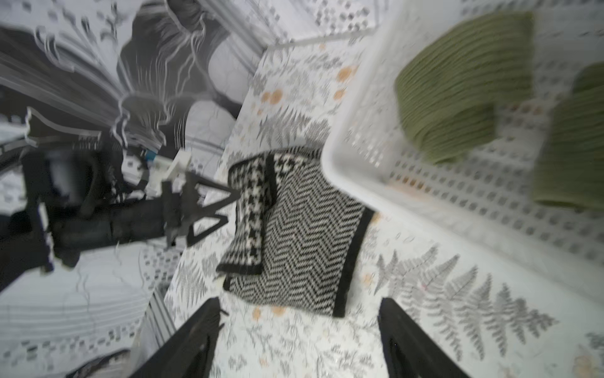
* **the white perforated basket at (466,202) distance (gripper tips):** 245 millimetres.
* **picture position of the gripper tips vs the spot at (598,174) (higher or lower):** Lower.
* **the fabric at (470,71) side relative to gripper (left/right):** Right.
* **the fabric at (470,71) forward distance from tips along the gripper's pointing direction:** 166 millimetres.
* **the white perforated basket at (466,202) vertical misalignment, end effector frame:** 34 millimetres down.
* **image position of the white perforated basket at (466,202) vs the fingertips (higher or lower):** Higher.
